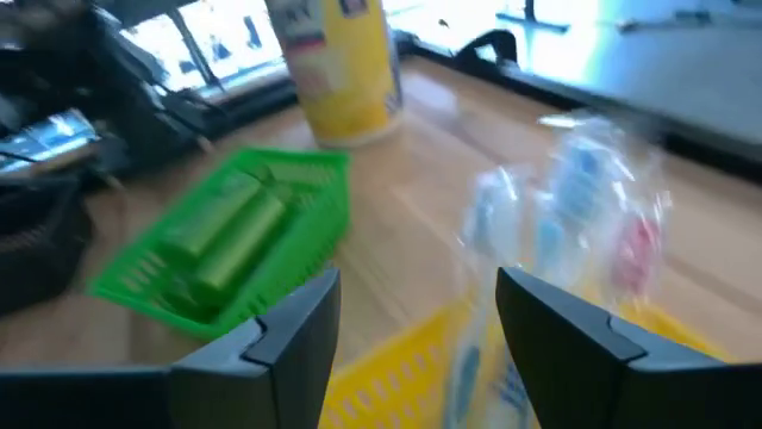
Question: Camera's-eye view: which sideways move, left or right, would risk hitting the green tube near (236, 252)? Return JSON.
Answer: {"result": "left"}

Question: Someone sees this photo reflected in a mirror. Which half, left or right, should they look at to find the green tube? Return JSON.
Answer: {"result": "right"}

